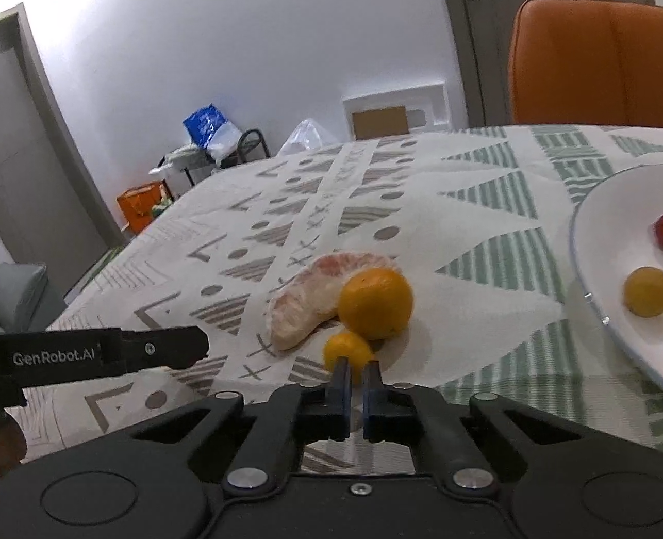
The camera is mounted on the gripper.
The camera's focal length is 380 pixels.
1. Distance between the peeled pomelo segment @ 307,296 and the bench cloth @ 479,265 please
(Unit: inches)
4 in
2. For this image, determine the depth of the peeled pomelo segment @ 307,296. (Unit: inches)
9 in
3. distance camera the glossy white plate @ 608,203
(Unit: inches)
7 in
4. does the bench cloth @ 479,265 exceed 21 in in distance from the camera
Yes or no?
No
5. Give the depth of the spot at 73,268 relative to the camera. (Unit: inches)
88 in
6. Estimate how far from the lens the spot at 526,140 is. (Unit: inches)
13 in
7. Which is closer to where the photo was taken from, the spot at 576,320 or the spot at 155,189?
The spot at 576,320
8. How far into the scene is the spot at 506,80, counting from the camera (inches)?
51 in
